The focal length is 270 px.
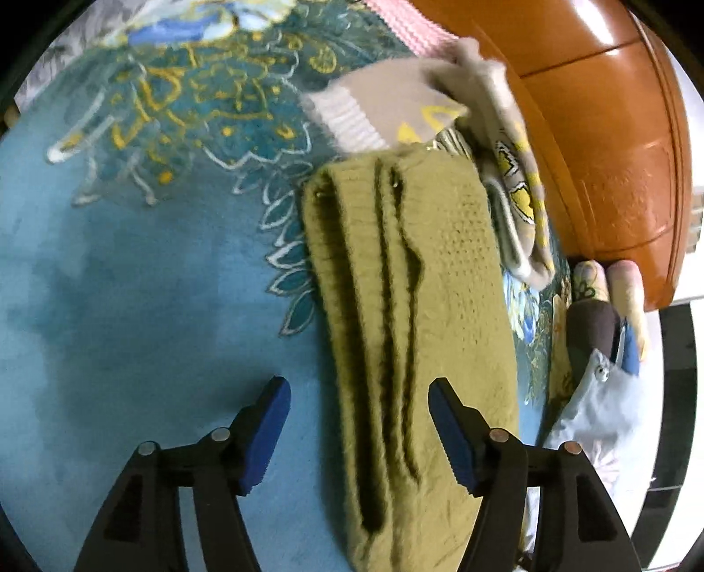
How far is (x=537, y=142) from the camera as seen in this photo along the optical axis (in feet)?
1.338

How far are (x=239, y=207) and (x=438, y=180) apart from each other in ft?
0.450

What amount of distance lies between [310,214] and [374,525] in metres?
0.183

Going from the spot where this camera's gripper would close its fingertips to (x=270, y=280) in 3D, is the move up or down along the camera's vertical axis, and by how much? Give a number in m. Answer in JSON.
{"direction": "up", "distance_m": 0.048}

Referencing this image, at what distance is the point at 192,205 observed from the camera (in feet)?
0.350

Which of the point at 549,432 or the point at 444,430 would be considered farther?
the point at 549,432

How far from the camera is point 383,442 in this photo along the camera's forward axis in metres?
0.134

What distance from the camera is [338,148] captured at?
0.159 m

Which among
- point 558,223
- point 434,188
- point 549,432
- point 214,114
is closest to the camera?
point 214,114

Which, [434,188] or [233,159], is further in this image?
[434,188]

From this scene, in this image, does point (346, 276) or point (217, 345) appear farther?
point (346, 276)

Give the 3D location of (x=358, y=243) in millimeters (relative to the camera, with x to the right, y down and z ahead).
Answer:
(2, -33, 140)

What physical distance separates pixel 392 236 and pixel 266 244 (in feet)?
0.228

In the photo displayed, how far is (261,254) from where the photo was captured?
0.129 metres

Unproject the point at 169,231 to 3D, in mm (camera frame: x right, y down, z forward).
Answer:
(-85, -34, 100)

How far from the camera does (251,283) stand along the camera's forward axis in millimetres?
125

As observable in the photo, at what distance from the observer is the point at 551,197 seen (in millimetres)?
519

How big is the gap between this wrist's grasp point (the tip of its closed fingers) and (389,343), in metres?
0.029

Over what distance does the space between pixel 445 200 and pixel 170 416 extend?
0.214 meters

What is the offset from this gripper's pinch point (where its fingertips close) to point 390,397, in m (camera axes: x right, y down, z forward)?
(0.020, 0.016, 0.012)

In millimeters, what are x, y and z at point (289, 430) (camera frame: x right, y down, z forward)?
(-34, 66, 129)

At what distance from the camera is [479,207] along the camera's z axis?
0.669 ft

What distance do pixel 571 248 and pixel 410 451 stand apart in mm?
862

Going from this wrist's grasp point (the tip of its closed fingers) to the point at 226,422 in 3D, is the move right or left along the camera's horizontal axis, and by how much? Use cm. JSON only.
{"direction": "left", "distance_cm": 6.1}

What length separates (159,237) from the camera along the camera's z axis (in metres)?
0.097

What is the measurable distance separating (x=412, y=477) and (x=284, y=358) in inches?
3.95

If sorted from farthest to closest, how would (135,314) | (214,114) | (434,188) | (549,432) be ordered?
1. (549,432)
2. (434,188)
3. (214,114)
4. (135,314)
